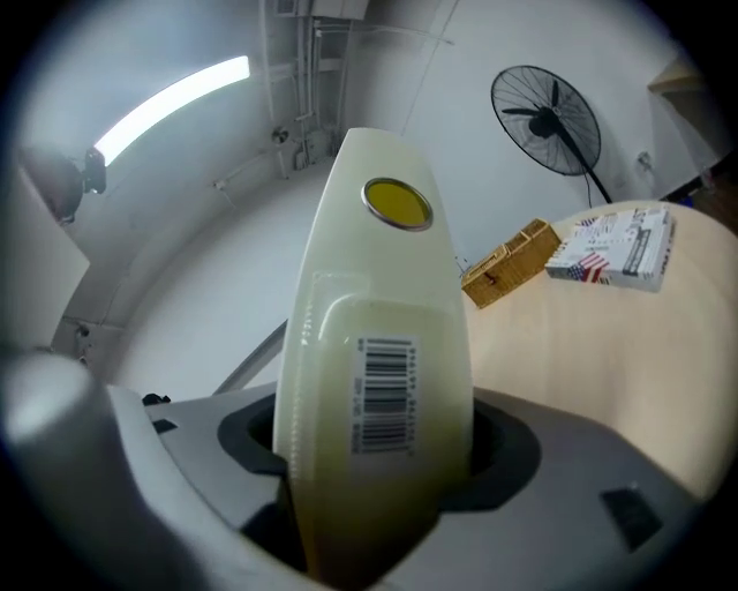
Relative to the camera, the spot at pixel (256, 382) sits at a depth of 1.40 metres.
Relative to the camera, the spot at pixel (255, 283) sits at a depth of 1.54 metres.
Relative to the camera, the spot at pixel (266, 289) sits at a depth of 1.55 metres.
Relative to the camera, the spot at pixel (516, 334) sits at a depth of 0.30 metres.
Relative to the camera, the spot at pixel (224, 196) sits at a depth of 1.45 metres.
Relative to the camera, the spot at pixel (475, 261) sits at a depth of 2.03 metres.
